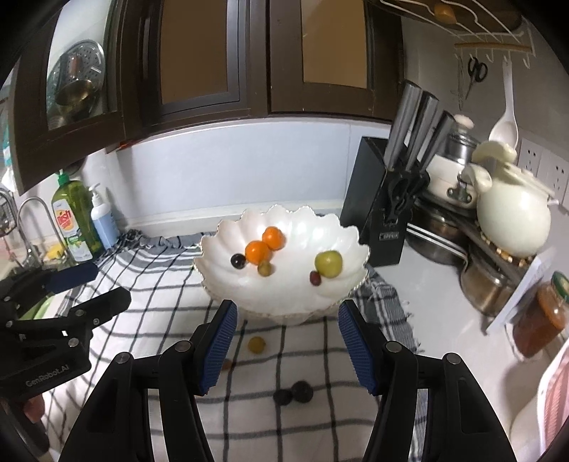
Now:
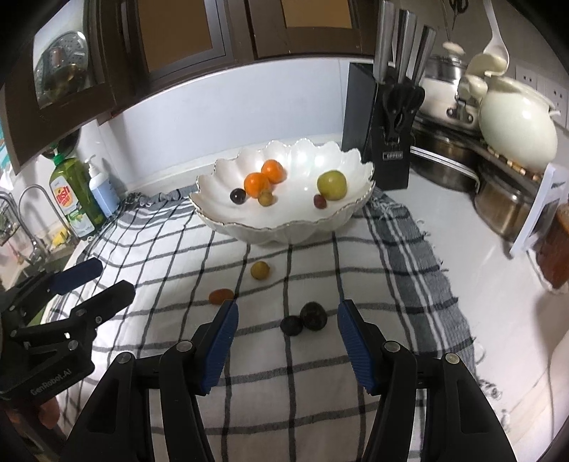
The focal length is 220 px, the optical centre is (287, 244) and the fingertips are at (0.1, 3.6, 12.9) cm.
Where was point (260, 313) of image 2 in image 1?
[255, 383]
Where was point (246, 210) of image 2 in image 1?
[245, 276]
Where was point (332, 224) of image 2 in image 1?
[325, 312]
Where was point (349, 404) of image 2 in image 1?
[326, 460]
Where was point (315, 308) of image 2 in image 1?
[303, 386]
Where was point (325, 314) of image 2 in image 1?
[312, 390]
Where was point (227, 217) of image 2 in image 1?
[226, 283]
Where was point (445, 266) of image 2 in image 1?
[421, 347]
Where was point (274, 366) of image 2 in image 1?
[266, 428]
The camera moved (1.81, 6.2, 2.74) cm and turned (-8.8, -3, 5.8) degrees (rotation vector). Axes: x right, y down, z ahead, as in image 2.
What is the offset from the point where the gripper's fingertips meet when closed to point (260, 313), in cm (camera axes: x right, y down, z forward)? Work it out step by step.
In image 1: (255, 383)
Lens distortion: too large to triangulate
Depth by eye ≈ 22.7 cm
Right of the camera ≈ -3.0 cm
Down from the camera ≈ 7.4 cm
Offset = (right, down, depth) - fingertips = (-3.0, 7.4, 22.7) - (0.1, 3.6, 12.9) = (-3.1, 3.8, 9.8) cm
Between the fingers? no
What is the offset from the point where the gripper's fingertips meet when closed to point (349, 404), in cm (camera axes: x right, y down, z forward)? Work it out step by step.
In image 1: (326, 460)
Lens distortion: too large to triangulate
Depth by eye ≈ 14.6 cm
Right of the camera ≈ 5.2 cm
Down from the camera ≈ 13.7 cm
Offset = (right, down, depth) - fingertips = (5.2, 13.7, 14.6) - (0.1, 3.6, 12.9) = (5.1, 10.1, 1.7) cm
Between the fingers? no
